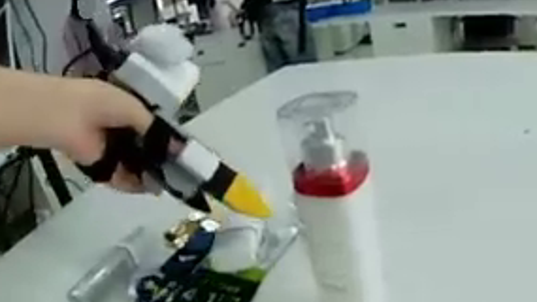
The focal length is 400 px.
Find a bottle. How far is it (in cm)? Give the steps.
Position in the image: (330, 167)
Opposite edges: (300, 222), (374, 208)
Size in the image = sqrt((374 - 300)^2 + (222 - 208)^2) = 75 px
Physical size: about 4.3 cm
Depth = focal length * physical size / size in the image = 400 * 4.3 / 75 = 22.9 cm
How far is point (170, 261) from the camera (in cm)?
37.6
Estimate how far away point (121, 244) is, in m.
0.383
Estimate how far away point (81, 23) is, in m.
2.720
